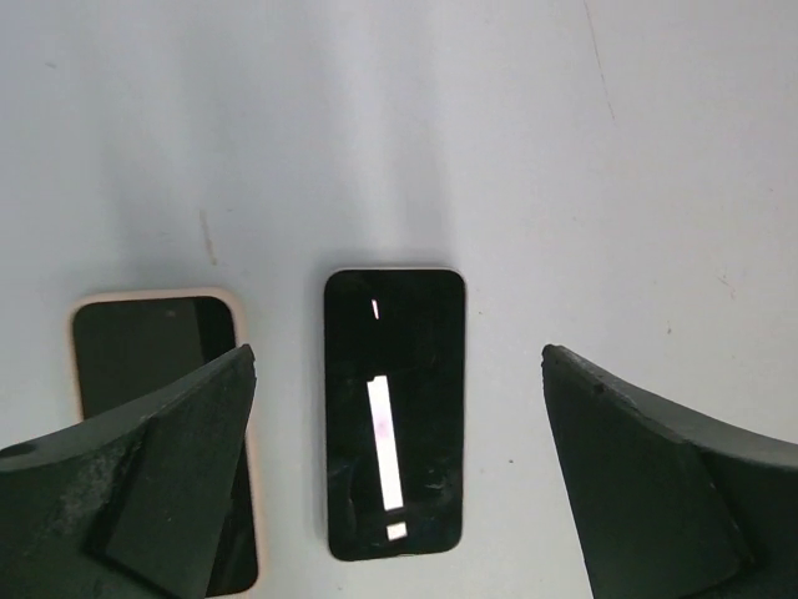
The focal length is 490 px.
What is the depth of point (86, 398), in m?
0.209
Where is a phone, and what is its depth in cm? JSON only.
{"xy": [394, 321], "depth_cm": 22.9}
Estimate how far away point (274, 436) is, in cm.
23.2
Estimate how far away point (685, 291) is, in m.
0.256
